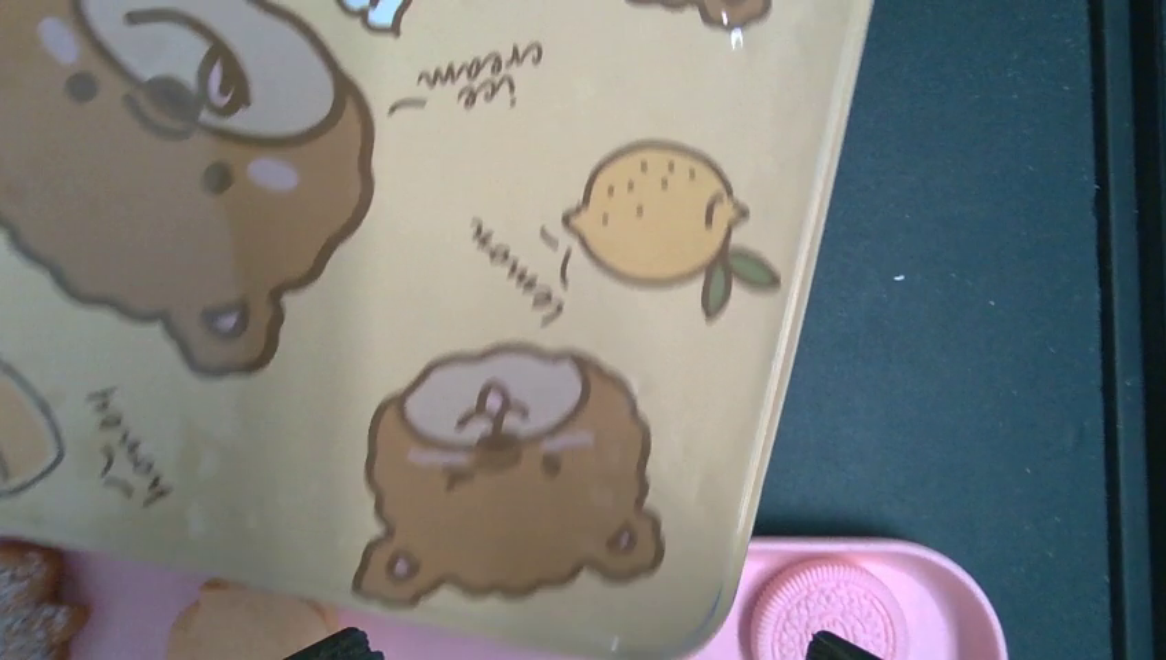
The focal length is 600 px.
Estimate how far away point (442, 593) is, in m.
0.118
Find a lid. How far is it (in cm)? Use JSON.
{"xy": [410, 234], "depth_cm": 11.3}
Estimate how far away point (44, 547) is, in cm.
16.1
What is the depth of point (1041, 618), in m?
0.180
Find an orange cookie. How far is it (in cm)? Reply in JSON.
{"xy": [249, 624], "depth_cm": 15.7}
